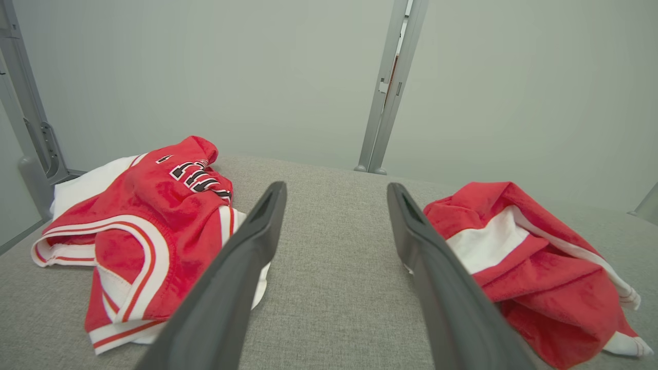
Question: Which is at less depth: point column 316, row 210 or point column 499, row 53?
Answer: Looks like point column 316, row 210.

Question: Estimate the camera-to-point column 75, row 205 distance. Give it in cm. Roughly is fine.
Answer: About 26 cm.

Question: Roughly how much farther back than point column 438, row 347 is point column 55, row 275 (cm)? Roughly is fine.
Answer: Approximately 15 cm.

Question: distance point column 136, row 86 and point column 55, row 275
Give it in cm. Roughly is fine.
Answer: Approximately 66 cm.

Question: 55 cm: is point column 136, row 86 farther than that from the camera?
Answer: yes

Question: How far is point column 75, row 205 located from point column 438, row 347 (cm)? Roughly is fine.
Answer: Looks like 37 cm.

